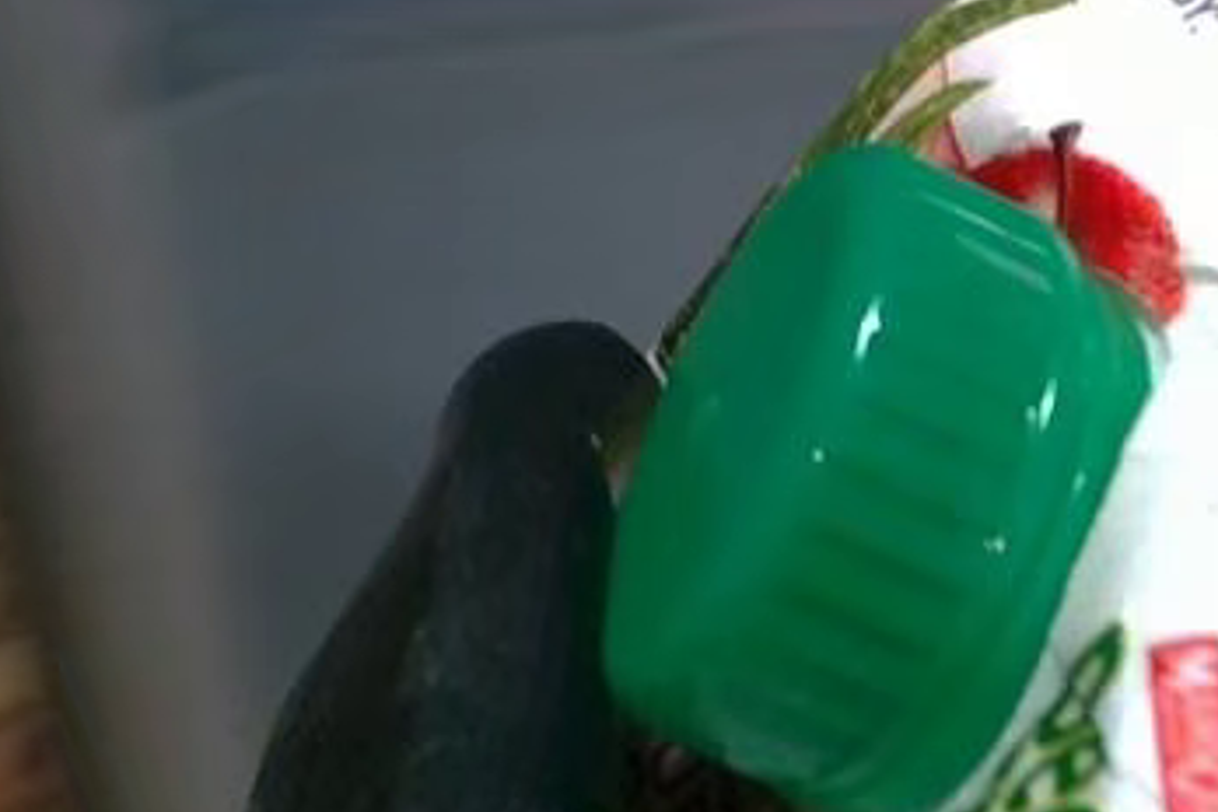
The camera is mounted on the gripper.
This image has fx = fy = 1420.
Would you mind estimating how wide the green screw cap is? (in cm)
2.0cm
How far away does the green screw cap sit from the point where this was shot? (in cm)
5.9cm
